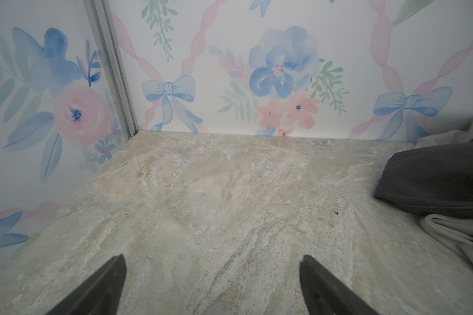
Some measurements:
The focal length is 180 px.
[request] Sideways adjustment for the dark grey garment @ (427, 181)? No need to be exact.
[reply] 31cm right
[request] If the end effector travels 32cm straight along where it's pointed, does it stop short of the dark grey garment @ (427, 181)?
[reply] No
